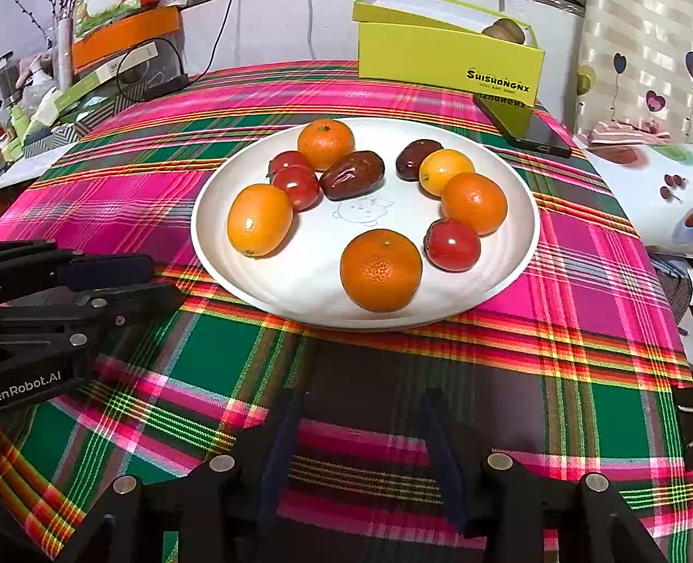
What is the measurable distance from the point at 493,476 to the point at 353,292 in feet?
0.301

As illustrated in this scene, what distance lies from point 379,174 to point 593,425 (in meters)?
0.177

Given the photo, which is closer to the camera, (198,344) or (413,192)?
(198,344)

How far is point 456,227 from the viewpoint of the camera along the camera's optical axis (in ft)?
0.502

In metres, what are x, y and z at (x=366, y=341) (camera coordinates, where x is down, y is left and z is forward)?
(0.026, -0.008, 0.144)

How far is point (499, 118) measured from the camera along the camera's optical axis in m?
0.313

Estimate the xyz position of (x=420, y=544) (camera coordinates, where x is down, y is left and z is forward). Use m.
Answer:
(0.087, -0.024, 0.086)

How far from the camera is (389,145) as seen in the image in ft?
0.789

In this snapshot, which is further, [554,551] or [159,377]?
[159,377]

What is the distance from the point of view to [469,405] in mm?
121

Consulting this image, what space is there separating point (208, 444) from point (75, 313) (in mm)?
74

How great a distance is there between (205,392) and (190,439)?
21mm

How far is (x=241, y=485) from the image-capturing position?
0.066 metres

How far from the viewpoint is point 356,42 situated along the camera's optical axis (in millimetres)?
616

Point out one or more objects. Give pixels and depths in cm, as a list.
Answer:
- yellow-green box (446, 61): 39.9 cm
- white plate (303, 280): 16.5 cm
- black phone (524, 127): 30.2 cm
- small yellow citrus (445, 170): 18.7 cm

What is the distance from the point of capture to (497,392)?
0.123 m

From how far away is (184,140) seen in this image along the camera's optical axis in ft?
1.056
